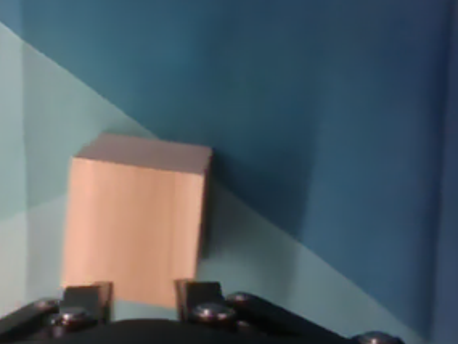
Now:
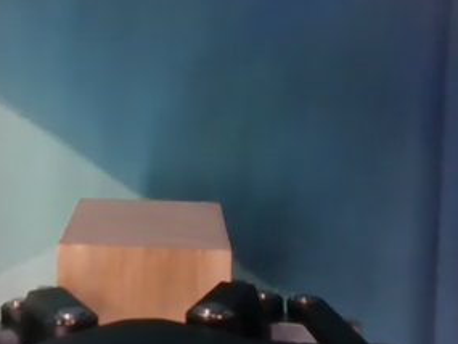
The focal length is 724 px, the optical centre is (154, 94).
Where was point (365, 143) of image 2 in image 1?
[369, 98]
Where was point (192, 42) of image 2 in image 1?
[210, 0]
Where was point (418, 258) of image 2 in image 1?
[417, 206]
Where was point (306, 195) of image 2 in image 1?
[312, 144]
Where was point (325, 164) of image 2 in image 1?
[330, 116]
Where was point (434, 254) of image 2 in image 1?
[432, 204]
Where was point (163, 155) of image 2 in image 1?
[181, 103]
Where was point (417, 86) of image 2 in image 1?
[419, 45]
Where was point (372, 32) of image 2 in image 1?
out of view
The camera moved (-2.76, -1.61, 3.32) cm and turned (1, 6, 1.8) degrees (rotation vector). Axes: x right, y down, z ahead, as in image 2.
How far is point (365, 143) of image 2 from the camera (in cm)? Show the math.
Match in image 1: (369, 98)
Lens distortion: small
Without the rotation = (369, 98) rotated by (-1, -6, -1.8) degrees = (289, 105)
Parallax in x = 289 - 365 = -76 px
Pixels from centre = 289 - 154 = 135 px
Depth = (focal length * move right - pixels from centre * move ahead) / parallax = (724 * (-2.76) - 135 * 3.32) / (-76) = (-1998.24 - 448.2) / (-76) = -2446.44 / (-76) = 32.2 cm
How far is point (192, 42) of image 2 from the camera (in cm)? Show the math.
Match in image 1: (210, 0)
Lens distortion: small
Without the rotation = (210, 0) rotated by (-1, -6, -1.8) degrees = (131, 13)
Parallax in x = 131 - 192 = -61 px
Pixels from centre = 131 - 154 = -23 px
Depth = (focal length * move right - pixels from centre * move ahead) / parallax = (724 * (-2.76) - (-23) * 3.32) / (-61) = (-1998.24 - (-76.36)) / (-61) = -1921.88 / (-61) = 31.5 cm
